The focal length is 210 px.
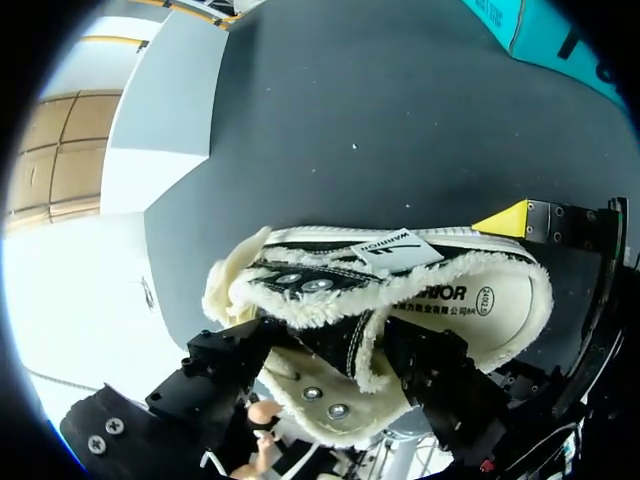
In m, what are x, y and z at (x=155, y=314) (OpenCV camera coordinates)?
(-1.000, 0.406, 0.894)

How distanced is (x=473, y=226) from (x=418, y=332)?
6.7 cm

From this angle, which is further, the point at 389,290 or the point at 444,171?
the point at 444,171

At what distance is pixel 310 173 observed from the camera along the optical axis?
0.169 metres

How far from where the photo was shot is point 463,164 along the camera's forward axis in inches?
4.49

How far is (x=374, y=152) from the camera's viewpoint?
142mm

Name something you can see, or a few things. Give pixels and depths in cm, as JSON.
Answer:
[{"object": "tongue", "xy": [350, 335], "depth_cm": 8.9}]

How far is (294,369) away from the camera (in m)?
0.108

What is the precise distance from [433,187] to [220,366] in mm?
155

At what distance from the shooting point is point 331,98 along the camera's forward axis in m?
0.150

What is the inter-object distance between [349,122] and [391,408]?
0.192 meters

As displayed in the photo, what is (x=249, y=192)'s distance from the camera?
20.3 cm

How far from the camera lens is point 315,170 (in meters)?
0.166

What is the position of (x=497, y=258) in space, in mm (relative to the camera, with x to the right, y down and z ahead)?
(84, 6, 78)

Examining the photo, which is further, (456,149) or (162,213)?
(162,213)

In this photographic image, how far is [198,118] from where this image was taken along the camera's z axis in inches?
8.07

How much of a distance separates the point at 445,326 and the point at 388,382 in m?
0.050

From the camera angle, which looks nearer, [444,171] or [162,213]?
[444,171]
